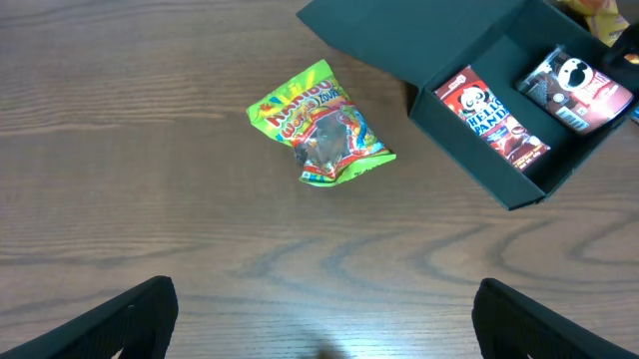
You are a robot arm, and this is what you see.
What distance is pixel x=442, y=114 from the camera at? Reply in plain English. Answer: Maybe 376 mm.
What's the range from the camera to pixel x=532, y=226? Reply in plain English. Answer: Roughly 409 mm.
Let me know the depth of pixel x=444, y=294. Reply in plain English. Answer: Pixel x=444, y=294 sits about 397 mm away.
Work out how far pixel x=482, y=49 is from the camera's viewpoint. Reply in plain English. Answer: Approximately 444 mm.
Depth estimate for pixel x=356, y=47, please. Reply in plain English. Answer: I'd estimate 483 mm.
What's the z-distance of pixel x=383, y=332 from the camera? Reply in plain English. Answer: About 391 mm.
